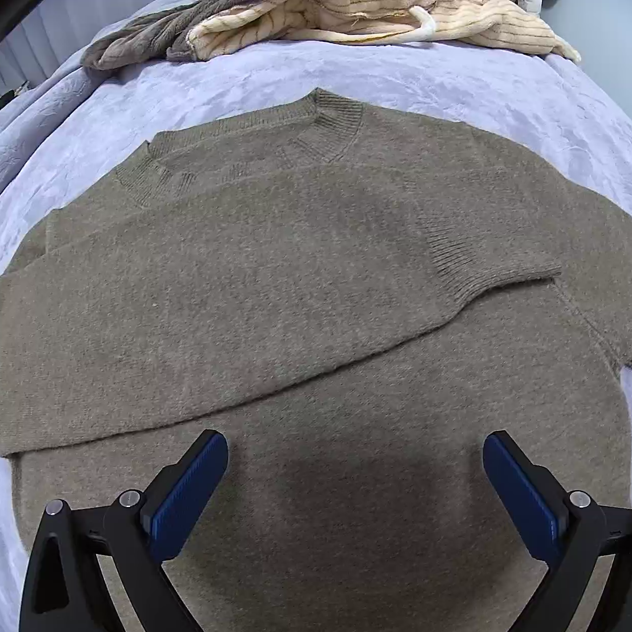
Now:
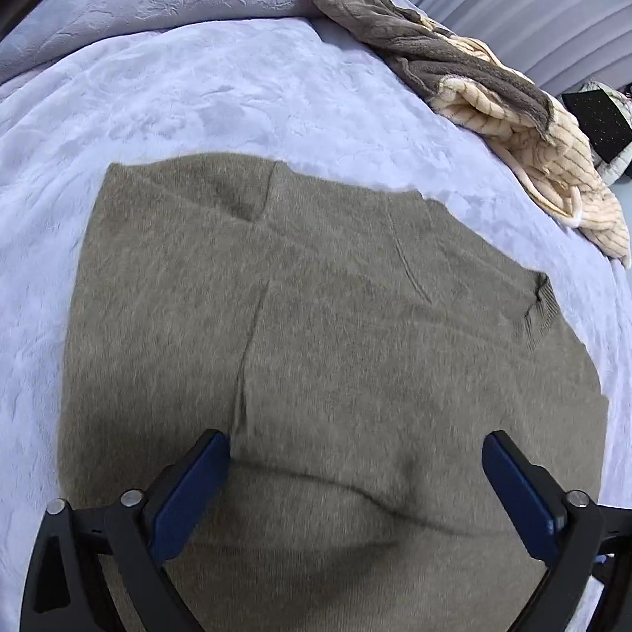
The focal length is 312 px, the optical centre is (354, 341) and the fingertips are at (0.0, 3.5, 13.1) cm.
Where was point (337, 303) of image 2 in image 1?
[79, 264]
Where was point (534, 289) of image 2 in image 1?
[311, 110]
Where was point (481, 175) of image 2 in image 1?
[230, 73]
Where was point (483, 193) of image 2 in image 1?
[229, 85]
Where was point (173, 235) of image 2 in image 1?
[17, 291]
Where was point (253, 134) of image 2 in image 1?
[48, 204]
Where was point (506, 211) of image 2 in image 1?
[264, 77]
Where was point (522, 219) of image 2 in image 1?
[293, 68]
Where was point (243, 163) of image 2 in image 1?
[36, 227]
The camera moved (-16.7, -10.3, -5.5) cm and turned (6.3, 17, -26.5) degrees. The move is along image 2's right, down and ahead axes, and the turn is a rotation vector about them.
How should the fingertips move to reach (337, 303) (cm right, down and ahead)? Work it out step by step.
Same point in image 1: (79, 264)
Lens distortion: too large to triangulate
Depth: about 15.0 cm
Right of the camera = (x - centre x) * depth / focal length = (337 - 354) * 15.0 / 312 = -0.8 cm
Down from the camera = (y - centre y) * depth / focal length = (303 - 341) * 15.0 / 312 = -1.8 cm
Offset = (right, down, depth) - fingertips = (-0.8, -1.8, 15.0) - (0.0, 3.5, 13.1) = (-0.8, -5.3, 1.9) cm
If I closed now, would that point be between the fingertips? no
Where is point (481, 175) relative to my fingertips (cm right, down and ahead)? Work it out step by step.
Same point in image 1: (230, 73)
Lens distortion: too large to triangulate
Depth: about 24.6 cm
Right of the camera: about 12.0 cm
Down from the camera: about -15.7 cm
Offset = (right, down, depth) - fingertips = (12.0, -15.7, 24.6) - (0.0, 3.5, 13.1) = (12.0, -19.2, 11.5) cm
If I closed now, would that point be between the fingertips? no
